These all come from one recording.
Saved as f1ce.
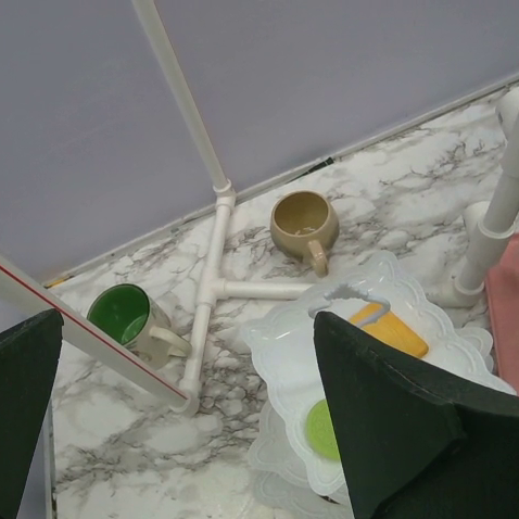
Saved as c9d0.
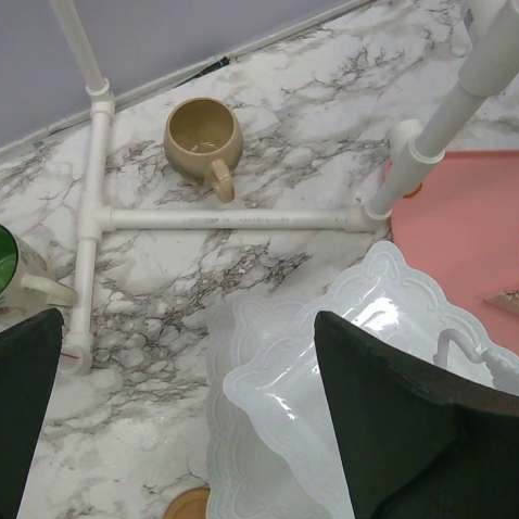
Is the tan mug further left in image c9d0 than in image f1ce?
yes
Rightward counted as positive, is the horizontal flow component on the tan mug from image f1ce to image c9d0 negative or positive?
negative
